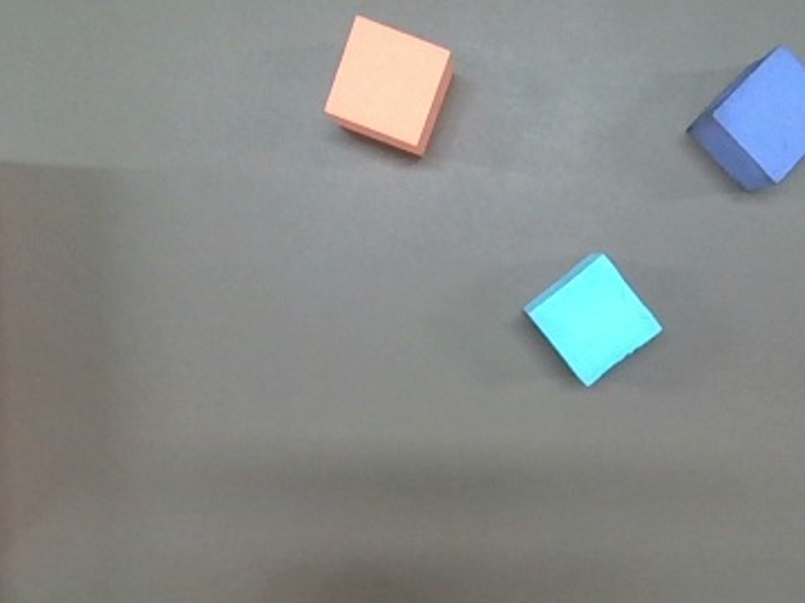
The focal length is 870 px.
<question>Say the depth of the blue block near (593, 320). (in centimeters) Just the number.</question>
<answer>53.9</answer>
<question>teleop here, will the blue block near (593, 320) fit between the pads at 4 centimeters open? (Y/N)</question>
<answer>N</answer>
